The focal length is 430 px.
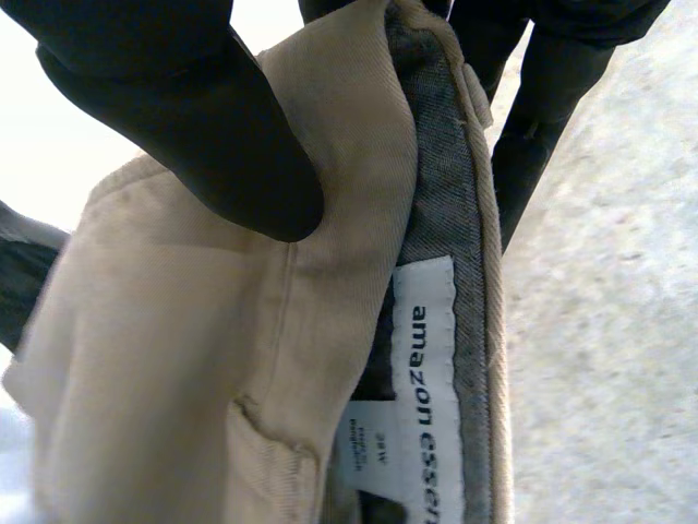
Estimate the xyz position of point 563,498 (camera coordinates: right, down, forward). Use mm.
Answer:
(313, 344, 611)

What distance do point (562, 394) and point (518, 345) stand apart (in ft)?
0.304

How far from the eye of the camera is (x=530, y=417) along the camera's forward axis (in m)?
0.652

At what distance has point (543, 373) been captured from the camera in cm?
66.0

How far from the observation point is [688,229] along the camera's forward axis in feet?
2.086

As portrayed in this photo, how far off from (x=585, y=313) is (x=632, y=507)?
0.266 meters

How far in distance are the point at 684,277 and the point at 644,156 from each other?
202mm

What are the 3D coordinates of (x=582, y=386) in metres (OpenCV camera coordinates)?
(0.355, 0.192, 0.636)

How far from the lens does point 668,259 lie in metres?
0.636

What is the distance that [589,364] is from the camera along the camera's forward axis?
64.0 centimetres

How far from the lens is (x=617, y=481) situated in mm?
593

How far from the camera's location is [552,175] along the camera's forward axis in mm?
729

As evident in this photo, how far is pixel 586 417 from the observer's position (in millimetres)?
625

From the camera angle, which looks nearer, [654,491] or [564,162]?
[654,491]

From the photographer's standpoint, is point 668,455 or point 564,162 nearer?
point 668,455

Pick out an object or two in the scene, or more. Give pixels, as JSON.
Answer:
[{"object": "waistband", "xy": [360, 164]}]

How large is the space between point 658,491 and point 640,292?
10.74 inches
